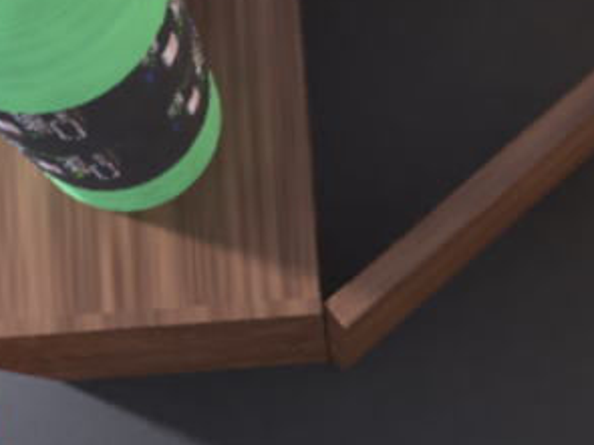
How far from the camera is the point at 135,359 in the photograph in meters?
0.658

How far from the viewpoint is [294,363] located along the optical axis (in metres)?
0.799

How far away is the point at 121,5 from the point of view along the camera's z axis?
1.022 ft

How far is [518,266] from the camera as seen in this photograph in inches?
31.76

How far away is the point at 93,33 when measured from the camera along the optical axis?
0.310 metres
